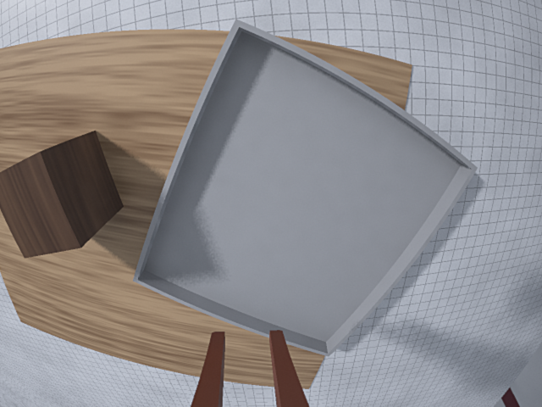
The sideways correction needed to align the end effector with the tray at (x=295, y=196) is 2.9 cm to the right.
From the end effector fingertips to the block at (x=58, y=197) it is 10.9 cm.
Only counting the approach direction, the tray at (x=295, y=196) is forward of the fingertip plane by 6.4 cm.
